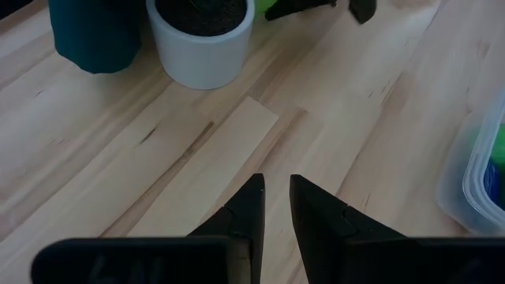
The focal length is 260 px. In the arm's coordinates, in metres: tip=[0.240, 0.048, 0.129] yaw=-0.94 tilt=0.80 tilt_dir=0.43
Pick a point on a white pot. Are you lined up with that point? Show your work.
White pot: at (202, 59)
Spot straight below the gripper: (236, 228)
Error right in the picture ≈ -0.041 m
Error up in the picture ≈ 0.137 m
Picture right, in the arm's axes = (cos(yaw), sin(yaw)) = (cos(-0.94), sin(-0.94)) = (0.590, -0.808)
Picture up, in the arm's axes = (-sin(yaw), cos(yaw)) = (0.808, 0.590)
Move = error right × picture right + error up × picture up = -0.041 × (0.590, -0.808) + 0.137 × (0.808, 0.590) = (0.087, 0.114) m
Goal = tip + move = (0.240, 0.048) + (0.087, 0.114) = (0.327, 0.162) m
Length of the move = √(0.087² + 0.114²) = 0.143 m
Lined up (within 0.02 m)? 0.143 ≥ 0.02, so no
